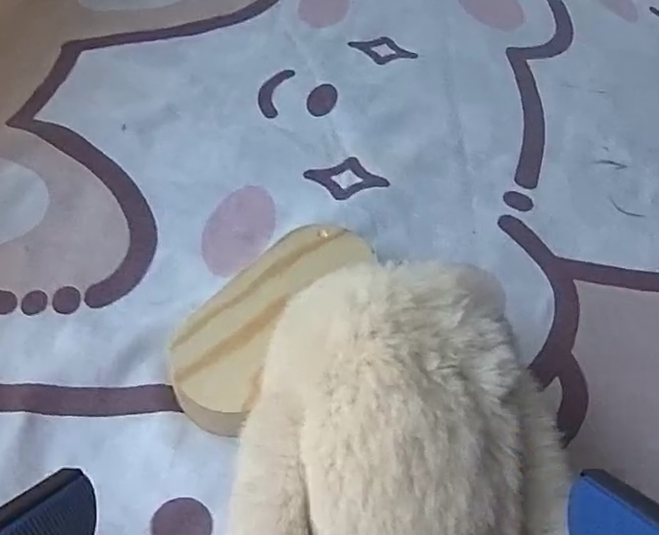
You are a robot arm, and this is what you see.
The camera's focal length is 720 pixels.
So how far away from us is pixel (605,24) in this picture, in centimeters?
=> around 43.8 cm
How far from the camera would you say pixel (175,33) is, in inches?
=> around 15.0 in
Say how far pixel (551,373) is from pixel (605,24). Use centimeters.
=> around 27.4 cm
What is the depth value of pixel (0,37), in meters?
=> around 0.371 m
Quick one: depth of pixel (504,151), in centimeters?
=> around 35.6 cm
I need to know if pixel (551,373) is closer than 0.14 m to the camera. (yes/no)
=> no
